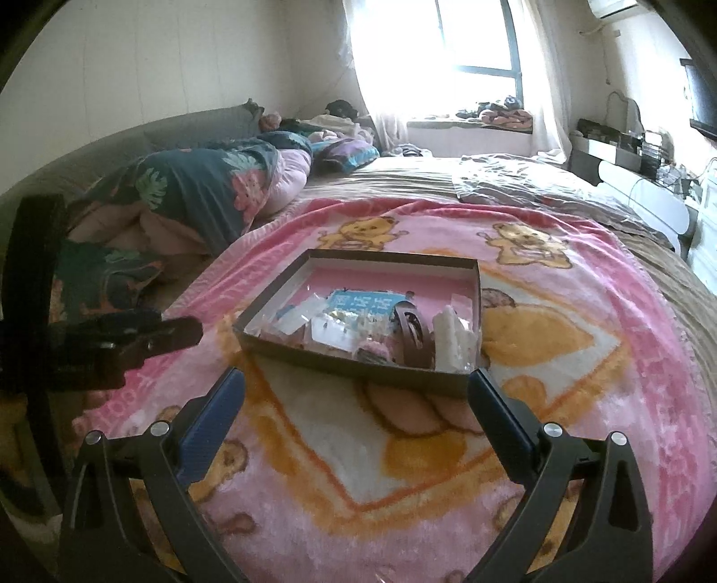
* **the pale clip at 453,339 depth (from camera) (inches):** 10.4
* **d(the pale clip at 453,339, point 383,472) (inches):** 5.8
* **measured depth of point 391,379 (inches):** 10.6
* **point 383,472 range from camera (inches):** 7.8
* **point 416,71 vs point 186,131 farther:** point 416,71
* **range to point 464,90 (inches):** 86.3
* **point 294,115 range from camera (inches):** 93.4
